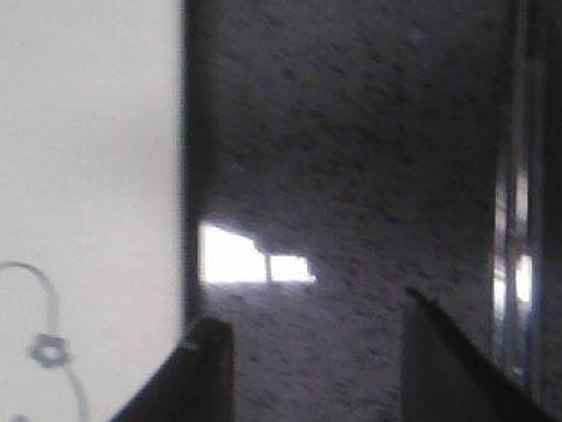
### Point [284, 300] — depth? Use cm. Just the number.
21.7

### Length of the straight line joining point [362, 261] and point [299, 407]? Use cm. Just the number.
4.8

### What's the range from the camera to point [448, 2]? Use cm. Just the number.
19.9

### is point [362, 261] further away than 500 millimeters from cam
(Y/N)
N

